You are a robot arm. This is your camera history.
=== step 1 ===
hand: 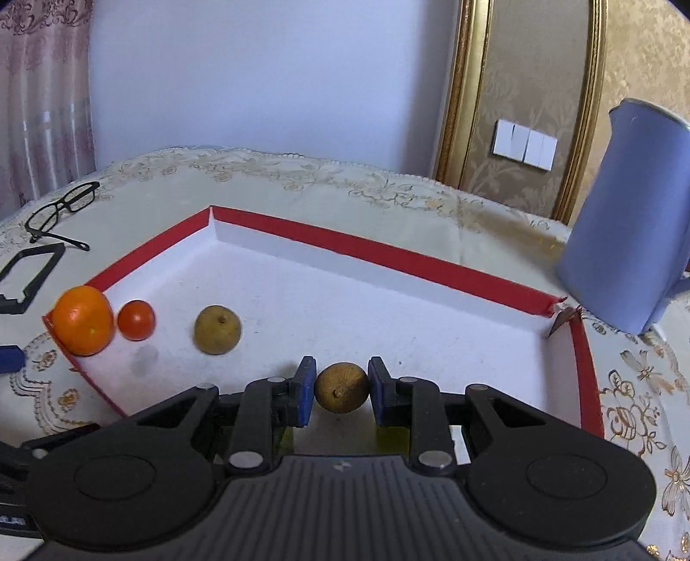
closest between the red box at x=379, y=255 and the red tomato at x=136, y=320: red tomato
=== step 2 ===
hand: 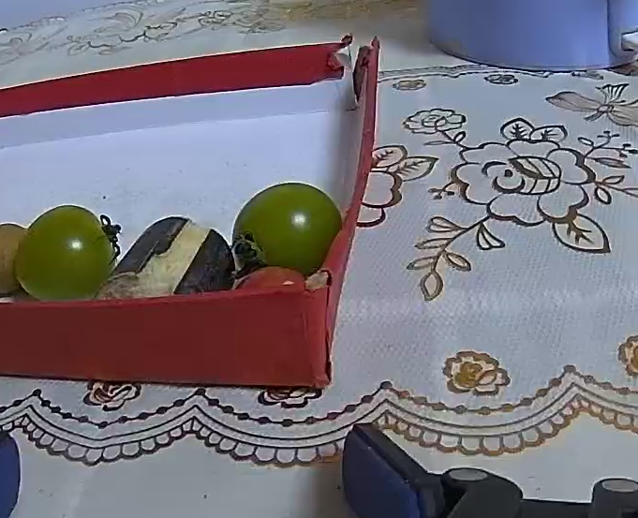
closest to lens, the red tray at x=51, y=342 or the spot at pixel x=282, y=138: red tray at x=51, y=342
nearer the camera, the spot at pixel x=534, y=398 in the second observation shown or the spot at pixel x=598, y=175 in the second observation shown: spot at pixel x=534, y=398 in the second observation shown
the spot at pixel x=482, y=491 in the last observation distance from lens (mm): 92
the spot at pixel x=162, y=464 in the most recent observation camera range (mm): 171
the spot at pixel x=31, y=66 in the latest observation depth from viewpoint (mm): 499
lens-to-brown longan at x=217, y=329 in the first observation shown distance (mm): 165
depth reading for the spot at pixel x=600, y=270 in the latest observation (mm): 218
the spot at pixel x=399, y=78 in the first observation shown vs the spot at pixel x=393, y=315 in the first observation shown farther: spot at pixel x=399, y=78 in the first observation shown
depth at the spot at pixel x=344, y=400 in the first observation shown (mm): 119
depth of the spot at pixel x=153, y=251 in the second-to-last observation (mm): 220
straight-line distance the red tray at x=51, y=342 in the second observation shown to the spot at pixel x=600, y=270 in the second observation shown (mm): 173
